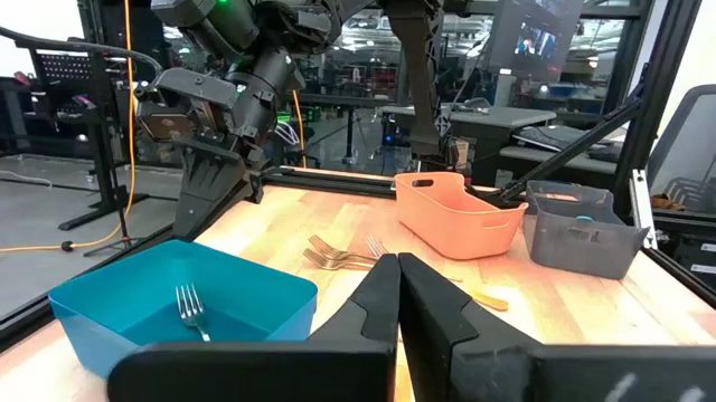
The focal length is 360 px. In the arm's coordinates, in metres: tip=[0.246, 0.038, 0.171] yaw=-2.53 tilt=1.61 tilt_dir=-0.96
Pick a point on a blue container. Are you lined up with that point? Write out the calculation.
Blue container: at (257, 284)
Going straight down, the gripper lands: below the picture
Error right in the picture: about -0.099 m
Error up in the picture: about 0.207 m
Picture right, in the arm's axes = (cos(yaw), sin(yaw)) = (cos(-2.53), sin(-2.53)) = (-0.819, -0.574)
Picture up, in the arm's axes = (-sin(yaw), cos(yaw)) = (0.574, -0.819)
Move = error right * picture right + error up * picture up = -0.099 * (-0.819, -0.574) + 0.207 * (0.574, -0.819) = (0.200, -0.113) m
New position = tip + move = (0.246, 0.038) + (0.200, -0.113) = (0.446, -0.075) m
Length of the move = sqrt(0.200^2 + (-0.113)^2) = 0.230 m
Lined up (within 0.02 m)? 0.230 >= 0.02, so no
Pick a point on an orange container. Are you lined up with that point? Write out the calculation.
Orange container: at (459, 218)
Going straight down, the gripper lands: below the picture
Error right in the picture: about 0.132 m
Error up in the picture: about 0.362 m
Picture right, in the arm's axes = (cos(yaw), sin(yaw)) = (cos(-2.53), sin(-2.53)) = (-0.819, -0.574)
Picture up, in the arm's axes = (-sin(yaw), cos(yaw)) = (0.574, -0.819)
Move = error right * picture right + error up * picture up = 0.132 * (-0.819, -0.574) + 0.362 * (0.574, -0.819) = (0.100, -0.372) m
New position = tip + move = (0.246, 0.038) + (0.100, -0.372) = (0.346, -0.334) m
Length of the move = sqrt(0.100^2 + (-0.372)^2) = 0.385 m
Lined up (within 0.02 m)? 0.385 >= 0.02, so no
